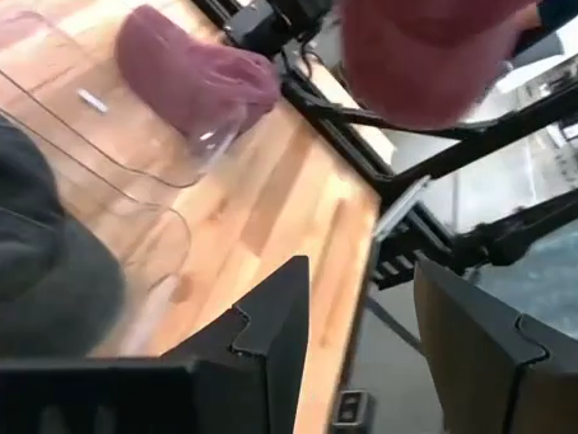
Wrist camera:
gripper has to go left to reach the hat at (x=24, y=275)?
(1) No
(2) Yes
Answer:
2
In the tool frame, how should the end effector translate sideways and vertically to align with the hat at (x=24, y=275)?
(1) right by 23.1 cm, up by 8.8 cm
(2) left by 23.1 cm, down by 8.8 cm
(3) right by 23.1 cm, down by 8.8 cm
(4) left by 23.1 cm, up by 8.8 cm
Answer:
2
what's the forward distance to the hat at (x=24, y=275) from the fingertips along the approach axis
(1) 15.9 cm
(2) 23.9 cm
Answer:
1
